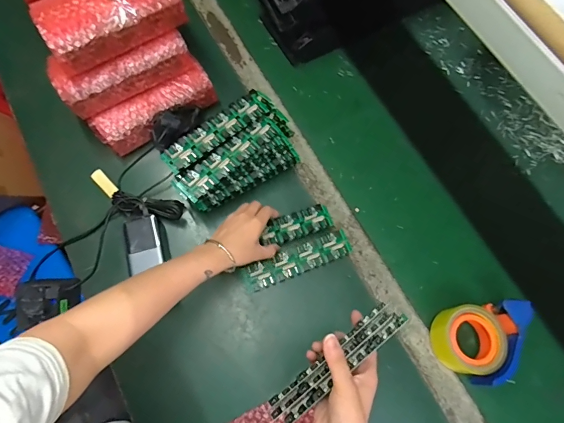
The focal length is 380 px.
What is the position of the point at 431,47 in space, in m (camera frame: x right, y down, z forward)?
(0.315, -0.346, 0.788)

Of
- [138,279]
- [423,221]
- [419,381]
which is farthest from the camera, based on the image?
[423,221]

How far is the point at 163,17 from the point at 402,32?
49.4 cm

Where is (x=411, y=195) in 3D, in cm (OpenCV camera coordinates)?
(23.3, -2.9, 67.3)

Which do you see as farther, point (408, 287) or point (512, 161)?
point (512, 161)

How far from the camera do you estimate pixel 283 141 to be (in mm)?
622

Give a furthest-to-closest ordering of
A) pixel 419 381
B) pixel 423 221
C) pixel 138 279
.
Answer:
pixel 423 221 > pixel 419 381 > pixel 138 279

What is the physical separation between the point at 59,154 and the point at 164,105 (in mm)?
193

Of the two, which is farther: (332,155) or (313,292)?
(332,155)

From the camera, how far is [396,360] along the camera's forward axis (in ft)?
1.90

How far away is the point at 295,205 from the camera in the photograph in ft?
2.13

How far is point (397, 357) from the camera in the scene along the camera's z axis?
1.903 ft

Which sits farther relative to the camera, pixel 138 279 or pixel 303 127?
pixel 303 127

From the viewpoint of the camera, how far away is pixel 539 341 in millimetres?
592

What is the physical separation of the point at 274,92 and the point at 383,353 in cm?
50.3

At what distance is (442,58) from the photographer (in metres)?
0.78

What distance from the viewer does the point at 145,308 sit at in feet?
1.37

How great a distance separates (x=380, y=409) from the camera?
1.843 ft

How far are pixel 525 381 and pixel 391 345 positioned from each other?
0.22 meters

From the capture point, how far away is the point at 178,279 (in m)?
0.45

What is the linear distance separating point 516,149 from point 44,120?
0.85 metres

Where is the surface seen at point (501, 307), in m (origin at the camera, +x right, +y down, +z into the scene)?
(0.335, 0.146, 0.567)

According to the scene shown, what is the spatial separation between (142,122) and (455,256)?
577 mm
